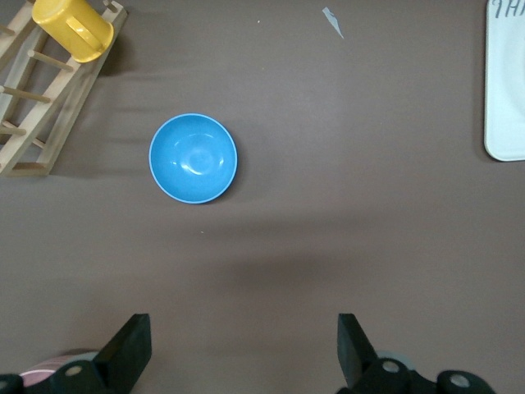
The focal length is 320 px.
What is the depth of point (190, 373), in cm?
58.4
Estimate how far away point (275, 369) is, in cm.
57.4
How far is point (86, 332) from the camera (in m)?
0.58
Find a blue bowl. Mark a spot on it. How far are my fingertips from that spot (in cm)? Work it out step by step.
Where the fingertips would meet: pixel (245, 320), depth ≈ 16.4 cm
Blue bowl: pixel (192, 149), depth ≈ 51.6 cm
Ahead = object depth − fingertip depth = 51.6 − 16.4 = 35.2 cm
Right of the fingertips ≈ -10.8 cm
Down from the fingertips ≈ -14.5 cm
Distance = √(ahead² + right² + down²) = √(35.2² + (-10.8)² + (-14.5)²) = 39.6 cm
